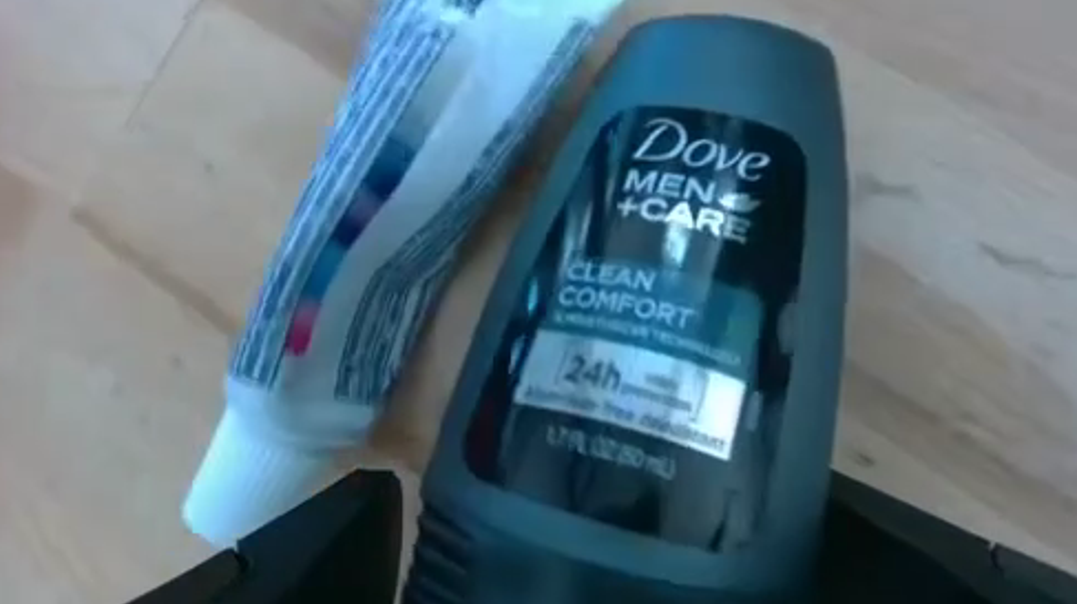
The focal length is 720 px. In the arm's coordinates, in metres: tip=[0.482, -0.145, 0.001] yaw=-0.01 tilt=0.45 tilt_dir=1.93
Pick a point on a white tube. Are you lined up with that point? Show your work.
White tube: at (403, 215)
Spot straight below the gripper: (582, 480)
Gap right in the picture ≈ -0.021 m
Gap up in the picture ≈ 0.036 m
Picture right, in the arm's axes = (cos(yaw), sin(yaw)) = (cos(-0.01), sin(-0.01)) = (1.000, -0.010)
Picture up, in the arm's axes = (-sin(yaw), cos(yaw)) = (0.010, 1.000)
Move = gap right × picture right + gap up × picture up = -0.021 × (1.000, -0.010) + 0.036 × (0.010, 1.000) = (-0.021, 0.036) m
Goal = tip + move = (0.482, -0.145) + (-0.021, 0.036) = (0.461, -0.109) m
Distance to move = √((-0.021)² + 0.036²) = 0.042 m
Lined up (within 0.02 m)? 0.042 ≥ 0.02, so no
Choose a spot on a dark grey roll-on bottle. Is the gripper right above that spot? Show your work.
Dark grey roll-on bottle: at (655, 348)
Spot straight below the gripper: (582, 480)
Gap right in the picture ≈ 0.011 m
Gap up in the picture ≈ 0.017 m
Picture right, in the arm's axes = (cos(yaw), sin(yaw)) = (cos(-0.01), sin(-0.01)) = (1.000, -0.010)
Picture up, in the arm's axes = (-sin(yaw), cos(yaw)) = (0.010, 1.000)
Move = gap right × picture right + gap up × picture up = 0.011 × (1.000, -0.010) + 0.017 × (0.010, 1.000) = (0.011, 0.017) m
Goal = tip + move = (0.482, -0.145) + (0.011, 0.017) = (0.493, -0.128) m
Distance to move = √(0.011² + 0.017²) = 0.02025 m
Lined up (within 0.02 m)? 0.02025 ≥ 0.02, so no
